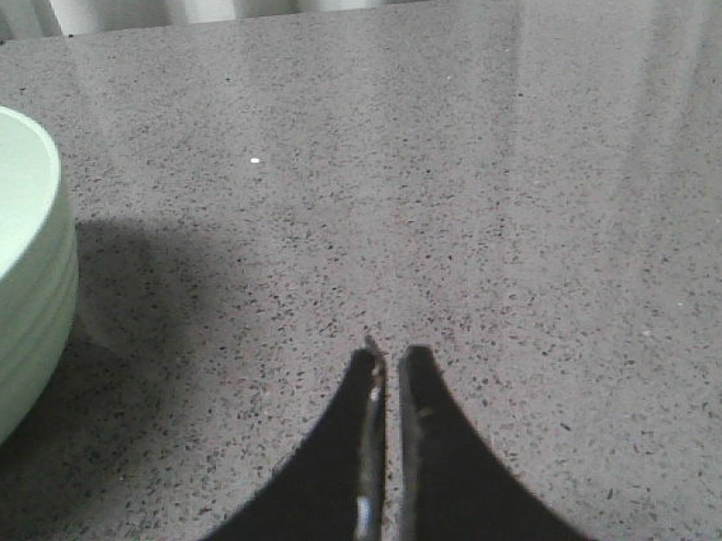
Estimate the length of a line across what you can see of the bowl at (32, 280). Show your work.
True size ≈ 11.6 cm
Edge pixels: (24, 116), (24, 414)
Size in the image = 414 − 116 = 298 px
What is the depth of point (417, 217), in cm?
34.1
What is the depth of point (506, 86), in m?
0.449
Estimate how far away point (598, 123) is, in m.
0.401
